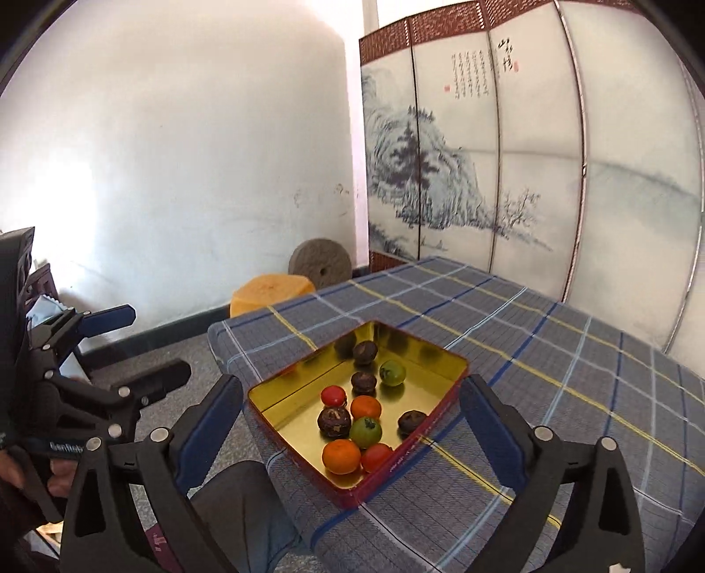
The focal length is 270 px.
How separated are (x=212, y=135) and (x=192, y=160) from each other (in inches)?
7.32

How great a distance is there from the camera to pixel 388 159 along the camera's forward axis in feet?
5.076

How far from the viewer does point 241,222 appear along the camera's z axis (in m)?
1.533

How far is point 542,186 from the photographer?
2.594ft

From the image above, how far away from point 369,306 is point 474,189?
994mm

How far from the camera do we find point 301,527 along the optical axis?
0.645 feet

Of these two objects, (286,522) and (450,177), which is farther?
(450,177)

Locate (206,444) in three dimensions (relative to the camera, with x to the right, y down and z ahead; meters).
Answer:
(-0.050, 0.050, 0.074)

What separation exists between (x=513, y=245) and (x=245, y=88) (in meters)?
1.725

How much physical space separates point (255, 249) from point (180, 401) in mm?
1026

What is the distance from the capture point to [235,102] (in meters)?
1.196

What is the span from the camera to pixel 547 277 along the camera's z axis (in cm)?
85.4

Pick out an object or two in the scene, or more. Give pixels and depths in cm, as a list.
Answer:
- checked table [551, 374]: 33.9 cm

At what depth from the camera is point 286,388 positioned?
0.340 m

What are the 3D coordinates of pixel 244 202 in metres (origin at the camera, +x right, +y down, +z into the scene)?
(-0.651, -0.596, 1.494)

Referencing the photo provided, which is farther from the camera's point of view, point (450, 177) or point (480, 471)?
point (450, 177)

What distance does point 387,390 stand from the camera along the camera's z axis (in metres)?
0.356

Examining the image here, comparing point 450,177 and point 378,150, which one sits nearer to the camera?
point 450,177
